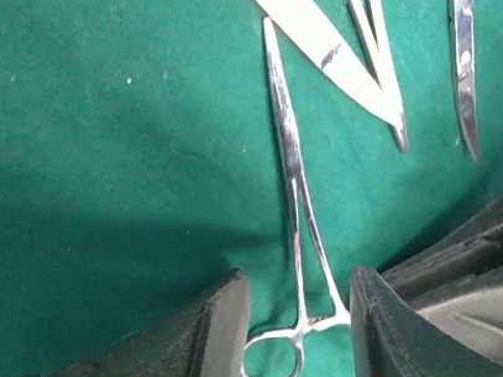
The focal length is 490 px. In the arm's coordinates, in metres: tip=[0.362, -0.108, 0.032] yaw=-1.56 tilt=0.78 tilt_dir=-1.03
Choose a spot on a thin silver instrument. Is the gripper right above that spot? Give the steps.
Thin silver instrument: pixel (291, 158)
Spot straight below the gripper: (271, 258)
Error right in the image ≈ 0.008 m
Error up in the image ≈ 0.033 m
Image right, in the arm's axes = (cos(yaw), sin(yaw)) = (cos(-1.56), sin(-1.56)) = (0.011, -1.000)
Image up, in the arm's axes = (-sin(yaw), cos(yaw)) = (1.000, 0.011)
Move = error right × image right + error up × image up = 0.008 × (0.011, -1.000) + 0.033 × (1.000, 0.011) = (0.033, -0.008) m
New position = tip + move = (0.362, -0.108) + (0.033, -0.008) = (0.395, -0.116) m
Distance to move = √(0.033² + (-0.008)²) = 0.034 m
Lined up (within 0.02 m)? 0.034 ≥ 0.02, so no
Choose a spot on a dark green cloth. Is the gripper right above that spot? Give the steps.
Dark green cloth: pixel (101, 165)
Spot straight below the gripper: (271, 258)
Error right in the image ≈ -0.045 m
Error up in the image ≈ 0.045 m
Image right, in the arm's axes = (cos(yaw), sin(yaw)) = (cos(-1.56), sin(-1.56)) = (0.011, -1.000)
Image up, in the arm's axes = (-sin(yaw), cos(yaw)) = (1.000, 0.011)
Move = error right × image right + error up × image up = -0.045 × (0.011, -1.000) + 0.045 × (1.000, 0.011) = (0.045, 0.045) m
New position = tip + move = (0.362, -0.108) + (0.045, 0.045) = (0.407, -0.063) m
Distance to move = √(0.045² + 0.045²) = 0.064 m
Lined up (within 0.02 m)? 0.064 ≥ 0.02, so no
